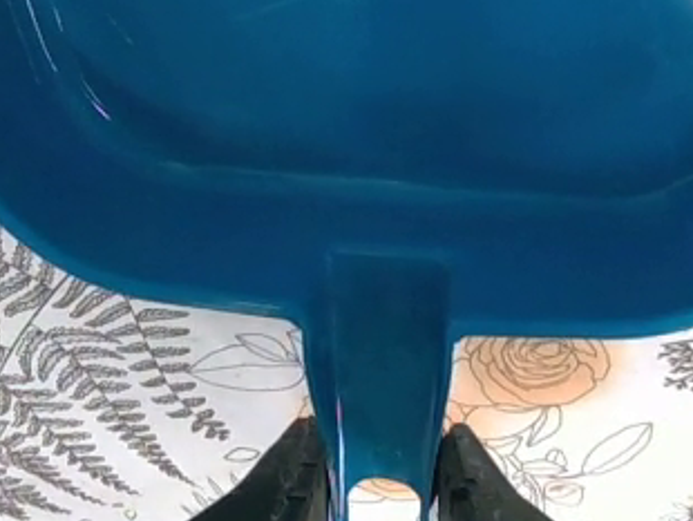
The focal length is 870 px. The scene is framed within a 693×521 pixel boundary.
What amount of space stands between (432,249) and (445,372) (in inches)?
0.68

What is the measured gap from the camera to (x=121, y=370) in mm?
190

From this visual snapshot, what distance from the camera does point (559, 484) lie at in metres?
0.187

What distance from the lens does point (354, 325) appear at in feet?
0.392

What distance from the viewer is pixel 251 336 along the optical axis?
0.175 meters

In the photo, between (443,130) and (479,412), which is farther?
(479,412)

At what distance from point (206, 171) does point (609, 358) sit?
0.082 m

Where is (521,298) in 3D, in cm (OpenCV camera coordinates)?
(2.3, 0.5, 11.3)

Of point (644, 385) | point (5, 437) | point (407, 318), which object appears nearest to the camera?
point (407, 318)

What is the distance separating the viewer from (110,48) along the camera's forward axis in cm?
12.7

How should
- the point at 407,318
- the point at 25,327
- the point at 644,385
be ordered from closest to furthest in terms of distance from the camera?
the point at 407,318
the point at 644,385
the point at 25,327

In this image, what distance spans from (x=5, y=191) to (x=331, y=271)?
0.043 m

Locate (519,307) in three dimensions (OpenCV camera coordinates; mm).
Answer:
(22, 6, 112)

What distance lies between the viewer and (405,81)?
12.4 centimetres

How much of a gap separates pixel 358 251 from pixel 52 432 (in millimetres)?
123

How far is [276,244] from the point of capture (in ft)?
0.403

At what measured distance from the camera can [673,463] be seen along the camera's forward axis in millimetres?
175

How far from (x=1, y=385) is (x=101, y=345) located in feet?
0.110

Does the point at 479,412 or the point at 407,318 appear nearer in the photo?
the point at 407,318

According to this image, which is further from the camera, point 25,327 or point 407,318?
point 25,327

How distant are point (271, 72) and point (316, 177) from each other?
1.6 cm

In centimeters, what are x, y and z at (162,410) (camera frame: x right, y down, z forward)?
(-4.1, 3.4, 19.6)

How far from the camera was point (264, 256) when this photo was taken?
12.1cm
